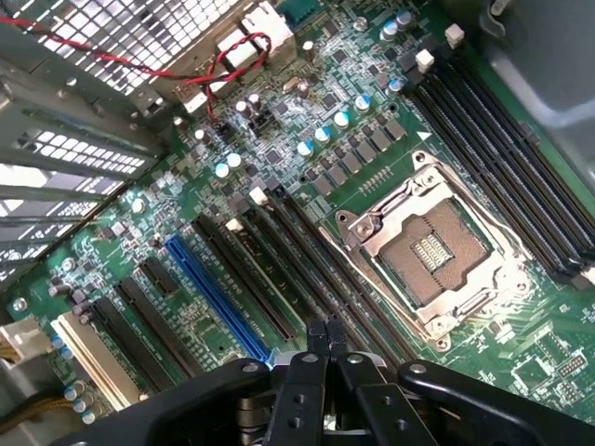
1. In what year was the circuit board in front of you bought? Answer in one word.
Unknown
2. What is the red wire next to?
The red wire is next to the metal grille of the computer case.
3. From where the camera stands, is the point at (90, 346) or the point at (25, 104) closer?
point at (25, 104)
4. Compare the depth of the point at (555, 47) and the point at (277, 308). Which is farther?
point at (277, 308)
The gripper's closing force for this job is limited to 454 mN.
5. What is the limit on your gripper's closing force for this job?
The closing force is limited to 454 mN.
6. The motherboard located at (279, 177) is how far from the camera (centimeters)? Just the number.
21.6
7. Estimate the camera's range to the point at (285, 13). In centimeters, please. Just the number.
20.6
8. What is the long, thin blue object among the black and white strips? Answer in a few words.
An expansion slot.
